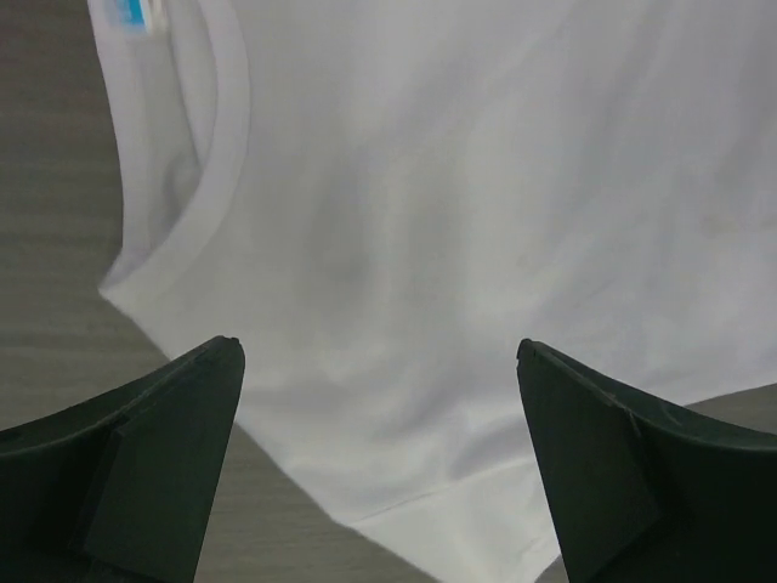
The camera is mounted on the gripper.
**Is the fabric near [379, 191] less than 4.8 centimetres from where the fingers end? Yes or no?**
no

